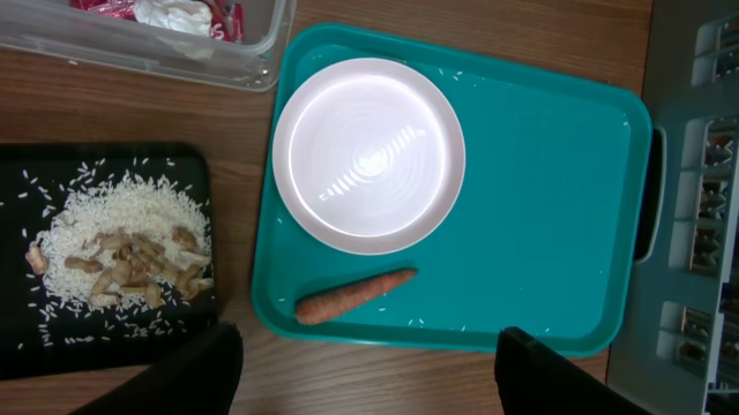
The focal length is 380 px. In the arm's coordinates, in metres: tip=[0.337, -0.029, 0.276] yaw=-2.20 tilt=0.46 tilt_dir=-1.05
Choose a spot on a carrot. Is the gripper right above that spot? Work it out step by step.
Carrot: pixel (325, 306)
Going straight down, the gripper lands at: (313, 232)
Offset right in the picture ≈ 0.010 m
Offset up in the picture ≈ -0.070 m
Picture right, in the arm's axes = (cos(yaw), sin(yaw)) = (cos(-2.20), sin(-2.20)) = (-0.589, -0.808)
Picture up, in the arm's axes = (-sin(yaw), cos(yaw)) = (0.808, -0.589)
Move = offset right × picture right + offset up × picture up = 0.010 × (-0.589, -0.808) + (-0.070) × (0.808, -0.589) = (-0.062, 0.033) m
New position = tip + move = (0.337, -0.029) + (-0.062, 0.033) = (0.275, 0.004) m
Distance to move = √((-0.062)² + 0.033²) = 0.070 m
Lined up (within 0.02 m)? 0.070 ≥ 0.02, so no
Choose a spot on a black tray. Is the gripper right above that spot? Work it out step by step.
Black tray: pixel (50, 161)
Going straight down, the gripper lands at: (313, 232)
Offset right in the picture ≈ -0.227 m
Offset up in the picture ≈ 0.062 m
Picture right, in the arm's axes = (cos(yaw), sin(yaw)) = (cos(-2.20), sin(-2.20)) = (-0.589, -0.808)
Picture up, in the arm's axes = (-sin(yaw), cos(yaw)) = (0.808, -0.589)
Move = offset right × picture right + offset up × picture up = -0.227 × (-0.589, -0.808) + 0.062 × (0.808, -0.589) = (0.184, 0.147) m
New position = tip + move = (0.337, -0.029) + (0.184, 0.147) = (0.521, 0.118) m
Distance to move = √(0.184² + 0.147²) = 0.236 m
Lined up (within 0.02 m)? 0.236 ≥ 0.02, so no
